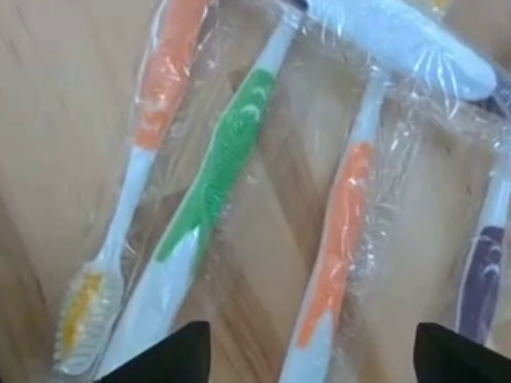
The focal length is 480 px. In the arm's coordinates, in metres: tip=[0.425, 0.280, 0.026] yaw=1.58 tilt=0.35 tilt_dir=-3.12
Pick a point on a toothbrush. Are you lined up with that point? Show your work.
Toothbrush: at (312, 339)
Where the gripper would land: (305, 322)
Error right in the picture ≈ 0.003 m
Error up in the picture ≈ -0.005 m
Picture right, in the arm's axes = (cos(yaw), sin(yaw)) = (cos(1.58), sin(1.58)) = (-0.009, 1.000)
Picture up, in the arm's axes = (-sin(yaw), cos(yaw)) = (-1.000, -0.009)
Move = error right * picture right + error up * picture up = 0.003 * (-0.009, 1.000) + (-0.005) * (-1.000, -0.009) = (0.005, 0.003) m
New position = tip + move = (0.425, 0.280) + (0.005, 0.003) = (0.430, 0.283) m
Length of the move = sqrt(0.005^2 + 0.003^2) = 0.006 m
Lined up (within 0.02 m)? 0.006 < 0.02, so yes
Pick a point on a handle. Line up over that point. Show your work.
Handle: at (165, 78)
Where the gripper would land: (305, 322)
Error right in the picture ≈ -0.040 m
Error up in the picture ≈ 0.070 m
Picture right, in the arm's axes = (cos(yaw), sin(yaw)) = (cos(1.58), sin(1.58)) = (-0.009, 1.000)
Picture up, in the arm's axes = (-sin(yaw), cos(yaw)) = (-1.000, -0.009)
Move = error right * picture right + error up * picture up = -0.040 * (-0.009, 1.000) + 0.070 * (-1.000, -0.009) = (-0.070, -0.041) m
New position = tip + move = (0.425, 0.280) + (-0.070, -0.041) = (0.355, 0.239) m
Length of the move = sqrt((-0.070)^2 + (-0.041)^2) = 0.081 m
Lined up to begin with (within 0.02 m)? 0.081 >= 0.02, so no
